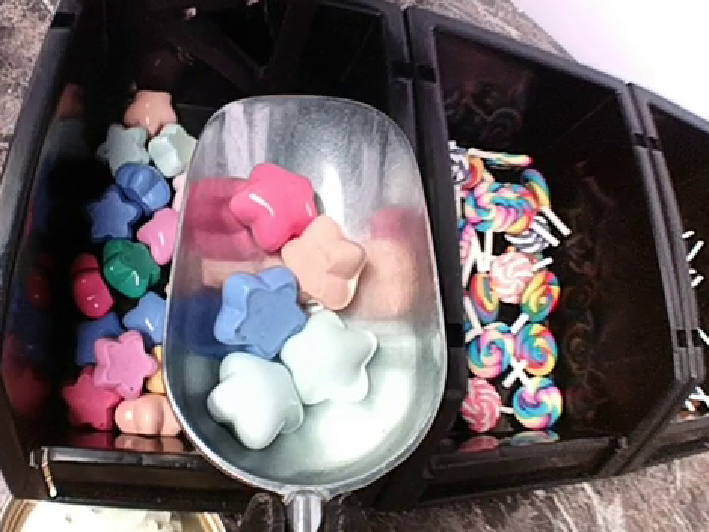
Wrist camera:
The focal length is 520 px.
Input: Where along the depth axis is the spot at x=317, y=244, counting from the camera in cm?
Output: 12.7 cm
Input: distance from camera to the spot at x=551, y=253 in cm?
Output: 25.3 cm
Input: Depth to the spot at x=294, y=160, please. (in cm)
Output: 13.2 cm
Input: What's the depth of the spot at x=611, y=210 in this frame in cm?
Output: 21.7 cm
